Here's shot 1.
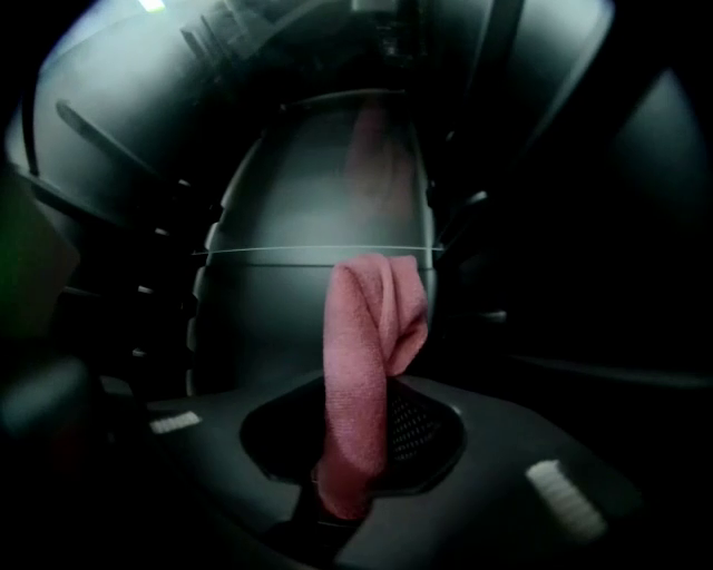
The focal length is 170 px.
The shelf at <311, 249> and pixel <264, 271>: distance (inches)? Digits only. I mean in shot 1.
2.2
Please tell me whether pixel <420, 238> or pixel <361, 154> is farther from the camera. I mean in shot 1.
pixel <361, 154>
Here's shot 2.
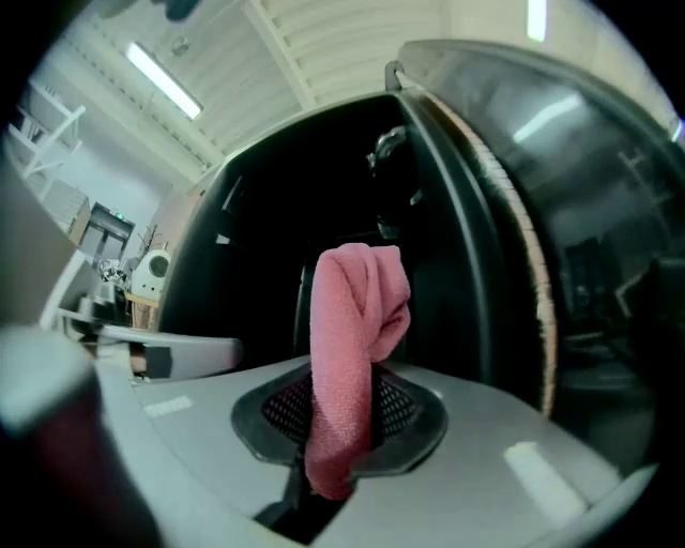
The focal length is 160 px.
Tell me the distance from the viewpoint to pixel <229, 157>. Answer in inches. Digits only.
9.3
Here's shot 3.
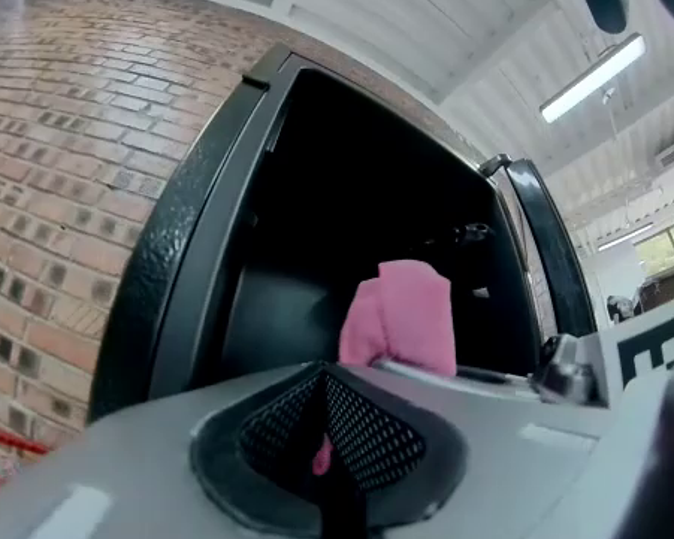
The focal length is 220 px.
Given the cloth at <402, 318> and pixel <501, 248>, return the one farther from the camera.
pixel <501, 248>
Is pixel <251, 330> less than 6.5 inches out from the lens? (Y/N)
N
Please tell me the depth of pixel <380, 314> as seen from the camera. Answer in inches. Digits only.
5.8
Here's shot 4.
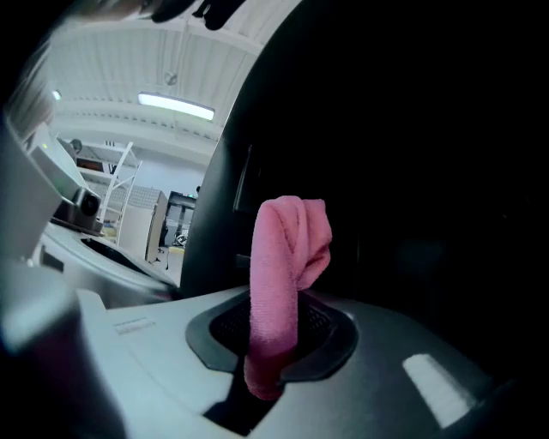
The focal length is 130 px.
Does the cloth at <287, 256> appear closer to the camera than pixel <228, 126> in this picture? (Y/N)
Y
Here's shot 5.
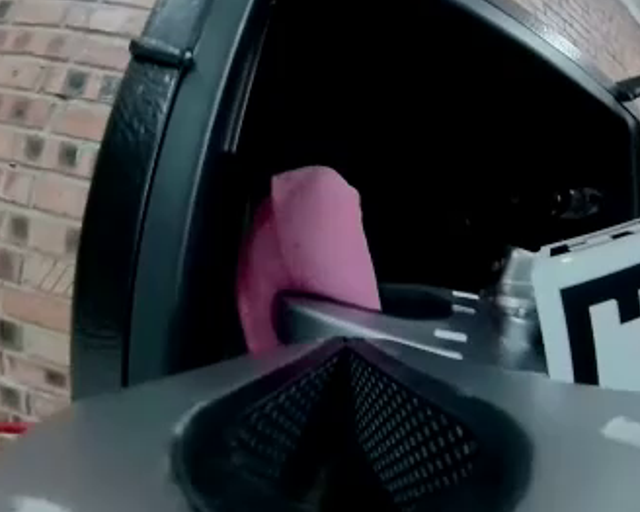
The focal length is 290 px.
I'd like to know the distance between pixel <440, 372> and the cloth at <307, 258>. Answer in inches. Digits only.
3.3
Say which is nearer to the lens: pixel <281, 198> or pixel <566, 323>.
pixel <566, 323>
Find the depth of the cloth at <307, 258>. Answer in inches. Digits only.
5.8
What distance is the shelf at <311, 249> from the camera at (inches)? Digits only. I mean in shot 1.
6.4
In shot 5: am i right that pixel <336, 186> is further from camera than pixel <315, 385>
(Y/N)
Y
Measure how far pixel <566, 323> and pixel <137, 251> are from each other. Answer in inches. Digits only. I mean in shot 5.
5.0
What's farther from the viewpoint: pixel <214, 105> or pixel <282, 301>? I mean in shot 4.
pixel <214, 105>
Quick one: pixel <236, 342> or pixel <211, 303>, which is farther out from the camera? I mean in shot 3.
pixel <236, 342>
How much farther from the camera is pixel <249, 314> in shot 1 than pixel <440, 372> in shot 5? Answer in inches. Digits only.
2.8
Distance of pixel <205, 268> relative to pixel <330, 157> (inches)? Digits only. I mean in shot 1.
8.6
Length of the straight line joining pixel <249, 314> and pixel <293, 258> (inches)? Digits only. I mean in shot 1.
2.9
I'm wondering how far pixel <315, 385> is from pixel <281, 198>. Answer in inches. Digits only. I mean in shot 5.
3.6
